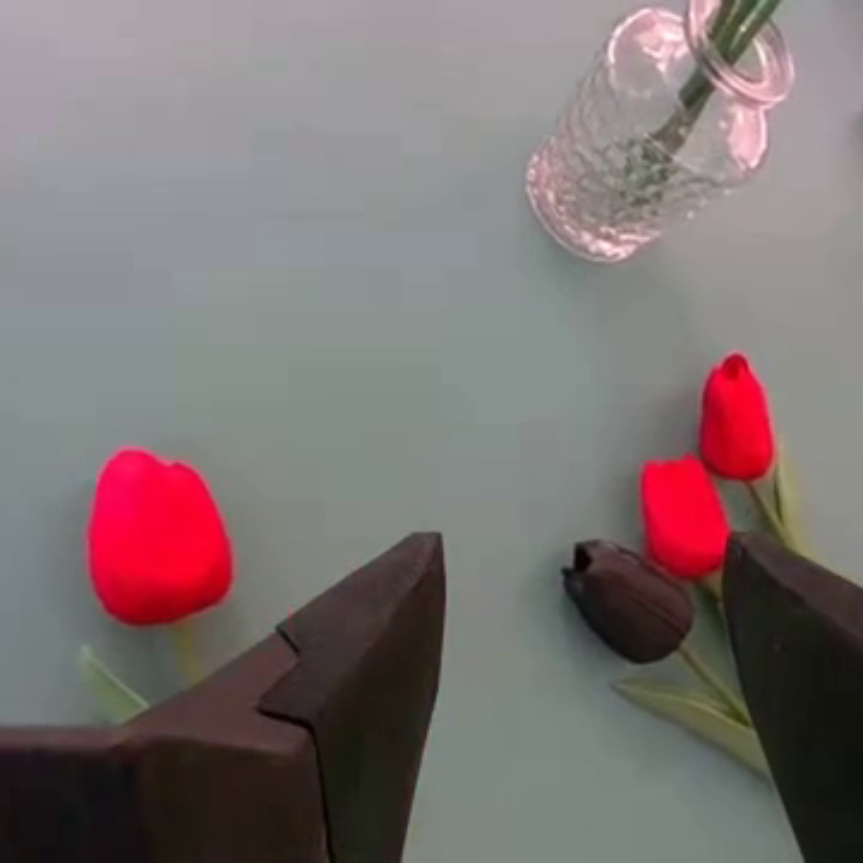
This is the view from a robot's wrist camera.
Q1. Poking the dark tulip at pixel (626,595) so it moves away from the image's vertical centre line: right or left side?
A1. left

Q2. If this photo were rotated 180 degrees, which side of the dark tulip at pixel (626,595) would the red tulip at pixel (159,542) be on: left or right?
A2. right

